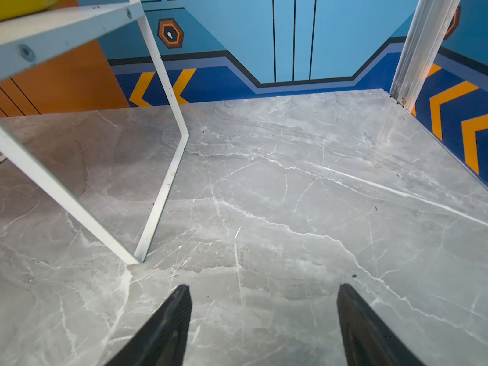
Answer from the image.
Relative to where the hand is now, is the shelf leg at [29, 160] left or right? Left
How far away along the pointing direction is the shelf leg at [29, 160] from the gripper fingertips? 3.8 cm
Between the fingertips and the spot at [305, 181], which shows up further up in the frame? The spot at [305, 181]
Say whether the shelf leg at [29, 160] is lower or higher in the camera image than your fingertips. Higher
